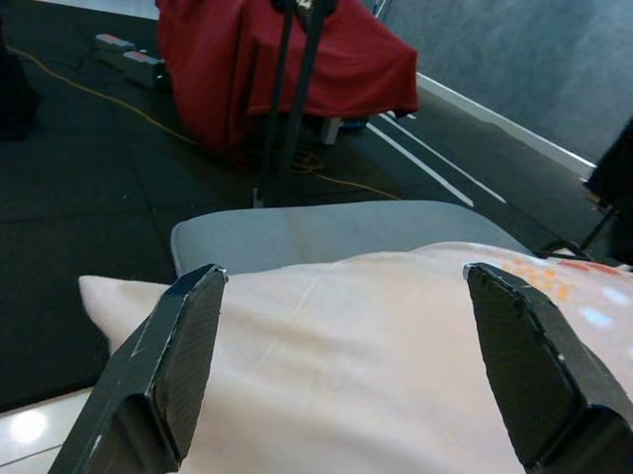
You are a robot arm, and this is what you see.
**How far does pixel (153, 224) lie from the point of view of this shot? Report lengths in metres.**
It's about 1.058 m away.

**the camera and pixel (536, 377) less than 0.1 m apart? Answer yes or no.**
Yes.

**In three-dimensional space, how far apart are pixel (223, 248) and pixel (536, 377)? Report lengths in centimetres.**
That's roughly 46.0 cm.

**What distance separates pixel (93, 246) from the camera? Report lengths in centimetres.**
The camera is 95.0 cm from pixel (93, 246).

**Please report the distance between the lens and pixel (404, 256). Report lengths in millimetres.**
Close to 336 mm.

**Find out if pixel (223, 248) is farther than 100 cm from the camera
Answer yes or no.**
No.

